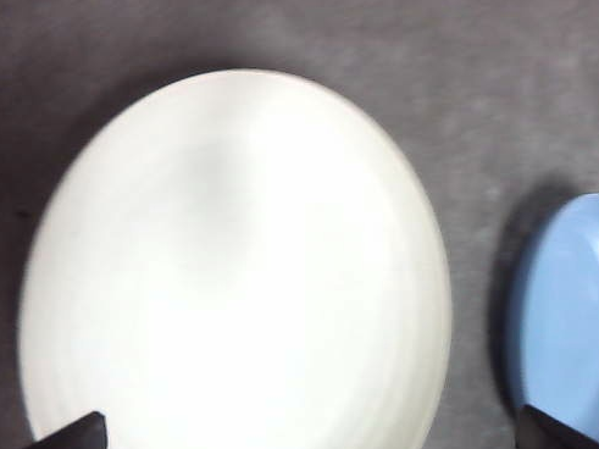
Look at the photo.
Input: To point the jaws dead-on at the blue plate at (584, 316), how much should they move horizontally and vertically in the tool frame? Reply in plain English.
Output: It's 20.4 cm to the right and 9.5 cm down in the gripper's frame.
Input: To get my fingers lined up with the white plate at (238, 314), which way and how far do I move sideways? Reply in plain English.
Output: It comes to 3.4 cm to the left.
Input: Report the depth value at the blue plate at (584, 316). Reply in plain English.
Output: It's about 42.3 cm away.
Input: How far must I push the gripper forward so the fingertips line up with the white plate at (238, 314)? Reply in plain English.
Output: 11.7 cm from the fingertips.
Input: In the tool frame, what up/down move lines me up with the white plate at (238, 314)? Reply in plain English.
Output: It's 2.3 cm down in the gripper's frame.
